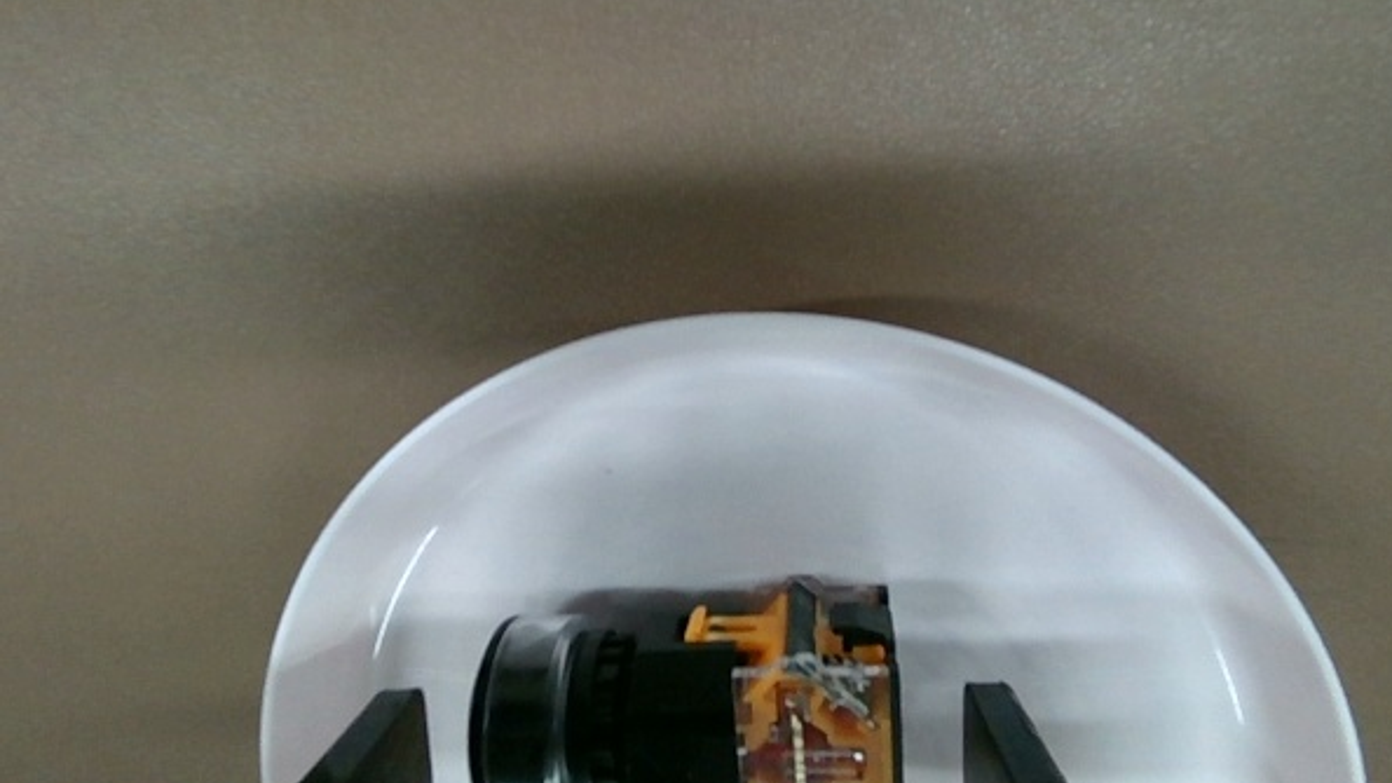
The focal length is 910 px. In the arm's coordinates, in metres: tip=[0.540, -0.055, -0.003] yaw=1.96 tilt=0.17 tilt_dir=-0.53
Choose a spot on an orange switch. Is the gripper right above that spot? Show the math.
Orange switch: pixel (694, 744)
Spot straight below the gripper: (695, 701)
Gap right in the image: about 0.005 m
Gap up in the image: about 0.009 m (as if seen from straight overhead; perspective puts the point's pixel below the landing spot)
Image right, in the arm's axes = (cos(yaw), sin(yaw)) = (cos(1.96), sin(1.96)) = (-0.379, 0.925)
Image up, in the arm's axes = (-sin(yaw), cos(yaw)) = (-0.925, -0.379)
Move = gap right * image right + gap up * image up = 0.005 * (-0.379, 0.925) + 0.009 * (-0.925, -0.379) = (-0.010, 0.001) m
Target = tip + move = (0.540, -0.055) + (-0.010, 0.001) = (0.530, -0.054) m
Length of the move = sqrt((-0.010)^2 + 0.001^2) = 0.010 m
Lined up (within 0.02 m)? 0.010 < 0.02, so yes
